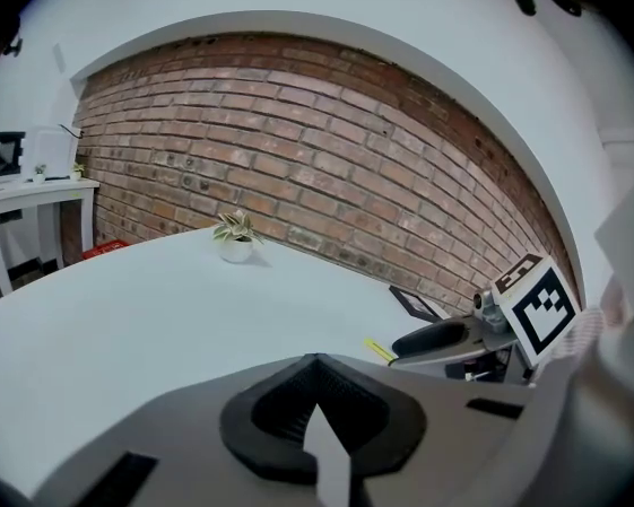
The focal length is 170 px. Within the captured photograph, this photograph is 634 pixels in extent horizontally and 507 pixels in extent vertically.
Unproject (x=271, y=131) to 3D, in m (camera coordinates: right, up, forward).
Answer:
(-0.131, 0.365, 0.442)

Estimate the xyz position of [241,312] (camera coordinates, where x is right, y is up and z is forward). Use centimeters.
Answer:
(-8.7, -6.7, 17.8)

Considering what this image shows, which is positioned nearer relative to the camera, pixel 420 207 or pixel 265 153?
pixel 265 153

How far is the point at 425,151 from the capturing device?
17.83 inches

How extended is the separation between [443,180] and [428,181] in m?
0.061

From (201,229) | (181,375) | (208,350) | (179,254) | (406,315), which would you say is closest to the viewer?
(181,375)

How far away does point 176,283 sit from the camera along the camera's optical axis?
0.559ft

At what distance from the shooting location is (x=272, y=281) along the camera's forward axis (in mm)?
276

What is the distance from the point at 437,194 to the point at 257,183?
22.55 inches

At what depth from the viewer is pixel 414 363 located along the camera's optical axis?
5.22 inches

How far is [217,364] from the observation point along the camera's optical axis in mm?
108

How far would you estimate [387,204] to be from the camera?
0.494 meters

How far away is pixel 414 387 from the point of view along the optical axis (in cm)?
5.6

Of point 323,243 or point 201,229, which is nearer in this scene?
point 201,229

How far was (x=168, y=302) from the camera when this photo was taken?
0.140 metres

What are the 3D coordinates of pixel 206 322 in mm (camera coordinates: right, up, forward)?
(-110, -67, 142)

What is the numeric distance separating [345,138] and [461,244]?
1.774 feet

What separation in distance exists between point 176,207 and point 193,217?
8.4cm

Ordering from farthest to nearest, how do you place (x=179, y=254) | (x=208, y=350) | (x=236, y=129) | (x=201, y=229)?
(x=236, y=129)
(x=201, y=229)
(x=179, y=254)
(x=208, y=350)

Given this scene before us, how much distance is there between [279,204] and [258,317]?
0.384m

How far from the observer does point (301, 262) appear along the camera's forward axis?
42.5cm

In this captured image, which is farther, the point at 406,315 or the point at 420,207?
the point at 420,207

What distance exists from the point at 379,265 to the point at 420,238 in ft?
0.554
